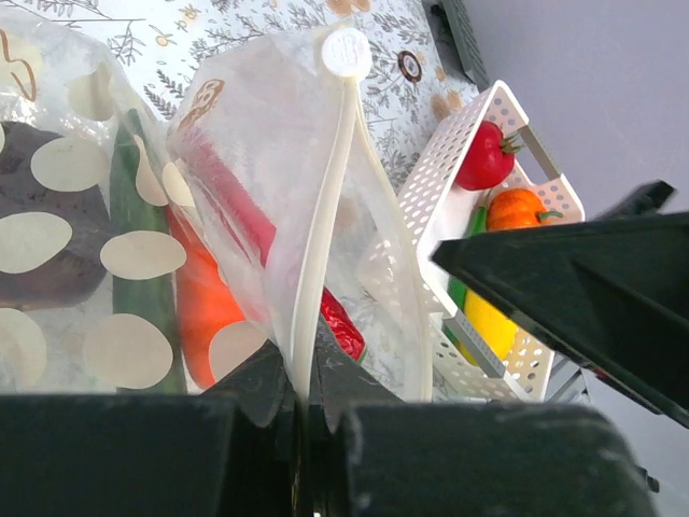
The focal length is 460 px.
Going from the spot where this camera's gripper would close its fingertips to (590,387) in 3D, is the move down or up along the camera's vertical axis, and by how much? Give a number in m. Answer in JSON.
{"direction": "down", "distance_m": 0.167}

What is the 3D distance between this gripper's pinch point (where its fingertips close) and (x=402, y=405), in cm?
11.6

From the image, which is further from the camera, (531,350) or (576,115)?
(576,115)

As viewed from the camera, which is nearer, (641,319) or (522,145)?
(641,319)

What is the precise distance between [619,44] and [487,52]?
6.74 inches

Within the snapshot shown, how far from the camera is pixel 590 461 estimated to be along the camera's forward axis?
1.28 inches

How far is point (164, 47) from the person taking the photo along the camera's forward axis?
344mm

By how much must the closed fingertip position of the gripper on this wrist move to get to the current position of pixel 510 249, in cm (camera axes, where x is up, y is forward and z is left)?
(2.3, 0.6, -6.7)

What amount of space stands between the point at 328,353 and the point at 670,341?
109mm

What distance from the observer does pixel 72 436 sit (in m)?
0.031

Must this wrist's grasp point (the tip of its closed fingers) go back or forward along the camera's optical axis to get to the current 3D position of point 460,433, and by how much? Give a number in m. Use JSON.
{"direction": "back", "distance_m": 0.115}

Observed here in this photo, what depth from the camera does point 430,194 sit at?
0.428 meters

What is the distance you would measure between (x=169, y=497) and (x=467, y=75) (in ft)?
2.306

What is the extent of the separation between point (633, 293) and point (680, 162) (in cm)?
54.1

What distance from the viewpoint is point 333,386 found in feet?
0.282

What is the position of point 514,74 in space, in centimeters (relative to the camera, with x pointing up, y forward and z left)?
(26.1, 67.7, -24.0)

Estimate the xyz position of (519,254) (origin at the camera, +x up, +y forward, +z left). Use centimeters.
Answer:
(0.1, 15.4, -5.6)

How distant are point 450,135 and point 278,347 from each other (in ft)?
1.474

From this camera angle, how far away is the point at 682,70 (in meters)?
0.554

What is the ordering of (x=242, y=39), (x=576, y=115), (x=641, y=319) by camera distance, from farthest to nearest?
(x=576, y=115) > (x=242, y=39) > (x=641, y=319)

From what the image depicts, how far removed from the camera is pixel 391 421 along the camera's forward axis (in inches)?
1.31

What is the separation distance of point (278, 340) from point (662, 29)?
25.60 inches

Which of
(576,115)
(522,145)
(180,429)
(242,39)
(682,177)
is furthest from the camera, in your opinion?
(576,115)

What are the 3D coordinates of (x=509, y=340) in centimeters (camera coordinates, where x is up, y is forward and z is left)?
(-8.5, 49.0, -17.0)

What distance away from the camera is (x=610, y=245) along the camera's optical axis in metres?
0.150

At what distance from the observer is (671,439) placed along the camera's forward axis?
642mm

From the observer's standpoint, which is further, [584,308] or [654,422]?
[654,422]
